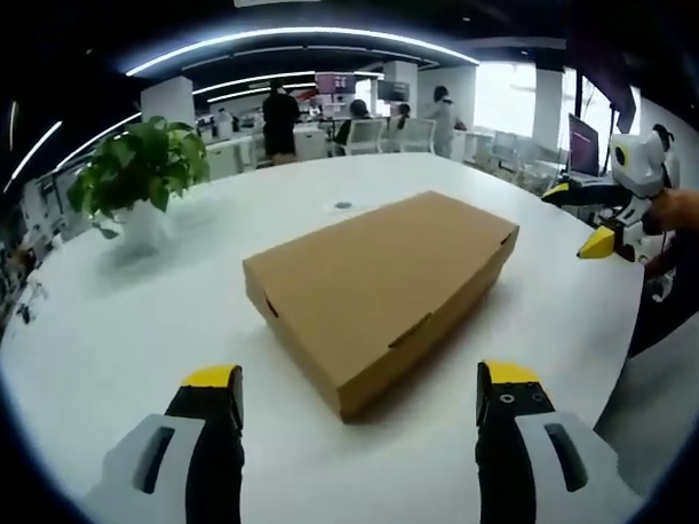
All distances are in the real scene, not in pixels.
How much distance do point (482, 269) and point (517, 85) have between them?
5.696 meters

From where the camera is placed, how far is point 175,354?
224 mm

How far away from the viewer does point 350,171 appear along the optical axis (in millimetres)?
823

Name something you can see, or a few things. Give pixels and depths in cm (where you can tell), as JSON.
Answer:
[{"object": "potted green plant", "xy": [134, 188]}, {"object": "round white table", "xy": [122, 320]}, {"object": "brown cardboard shoe box", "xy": [380, 287], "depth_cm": 18.0}]

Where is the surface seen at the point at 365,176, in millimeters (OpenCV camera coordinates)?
(50, -276, 749)

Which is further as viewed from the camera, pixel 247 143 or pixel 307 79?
pixel 307 79

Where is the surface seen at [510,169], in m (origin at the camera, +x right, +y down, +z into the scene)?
(3.043, -1.755, 3.602)

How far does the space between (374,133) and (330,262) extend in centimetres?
278.9

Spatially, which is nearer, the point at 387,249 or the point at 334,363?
the point at 334,363

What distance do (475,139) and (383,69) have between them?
3.331 m

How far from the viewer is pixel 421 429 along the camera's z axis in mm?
163

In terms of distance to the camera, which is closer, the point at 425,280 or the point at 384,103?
the point at 425,280

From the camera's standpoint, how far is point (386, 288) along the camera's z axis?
0.179 m

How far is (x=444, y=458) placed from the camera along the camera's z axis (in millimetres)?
137

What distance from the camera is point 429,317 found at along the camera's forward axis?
6.14 inches

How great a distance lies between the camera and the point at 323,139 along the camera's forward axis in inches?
111.69

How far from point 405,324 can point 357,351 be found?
0.037m

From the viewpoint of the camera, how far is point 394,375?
0.177 meters
